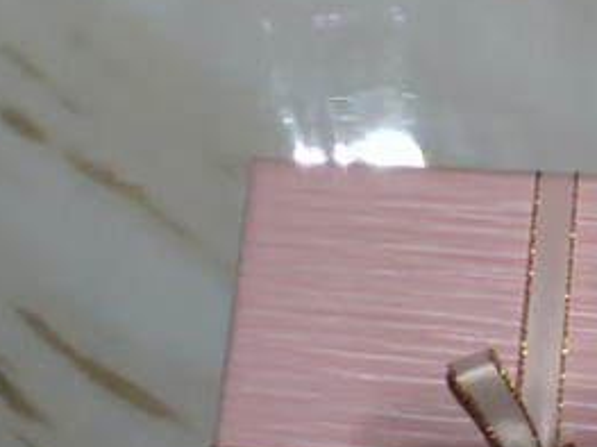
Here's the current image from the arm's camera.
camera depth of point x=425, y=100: 367 millimetres.
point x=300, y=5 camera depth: 375 millimetres.
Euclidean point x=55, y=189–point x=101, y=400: 78 millimetres.
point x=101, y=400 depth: 369 millimetres.
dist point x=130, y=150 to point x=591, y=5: 173 millimetres.
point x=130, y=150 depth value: 376 millimetres.
